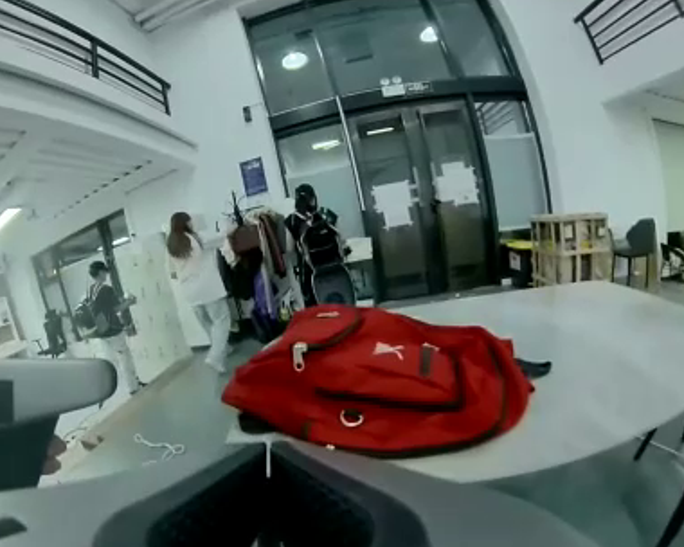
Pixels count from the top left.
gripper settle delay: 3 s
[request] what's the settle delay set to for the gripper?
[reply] The gripper settle delay is 3 s.
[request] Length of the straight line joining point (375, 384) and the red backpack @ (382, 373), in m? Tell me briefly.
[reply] The vector from point (375, 384) to the red backpack @ (382, 373) has a length of 0.02 m.
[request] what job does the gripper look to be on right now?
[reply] It seems to be approaching the red bag on the table, probably to grab or handle it.
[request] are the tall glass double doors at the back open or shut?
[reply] They're shut.
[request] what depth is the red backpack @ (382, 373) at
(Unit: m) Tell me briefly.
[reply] From the viewpoint of this photo, the red backpack @ (382, 373) is 0.39 m away.
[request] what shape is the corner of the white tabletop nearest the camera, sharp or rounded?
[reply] The near edge of the tabletop is rounded.
